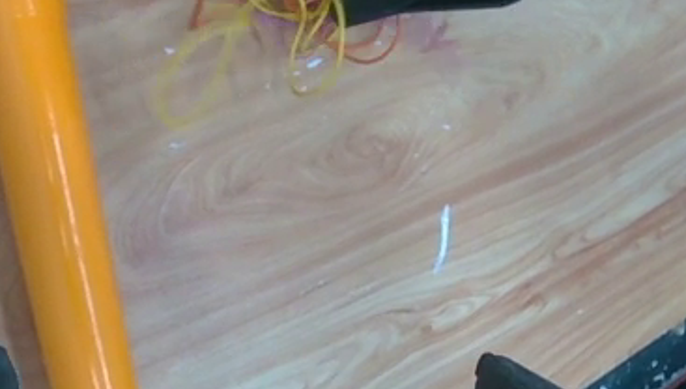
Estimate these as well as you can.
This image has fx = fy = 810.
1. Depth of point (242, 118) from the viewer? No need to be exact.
36 cm
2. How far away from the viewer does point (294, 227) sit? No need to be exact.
36 cm
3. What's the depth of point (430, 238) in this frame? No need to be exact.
40 cm
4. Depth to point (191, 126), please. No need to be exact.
34 cm
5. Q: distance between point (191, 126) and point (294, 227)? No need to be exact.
6 cm
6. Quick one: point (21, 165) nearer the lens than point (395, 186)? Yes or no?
yes
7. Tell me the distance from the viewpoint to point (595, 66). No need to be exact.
48 cm
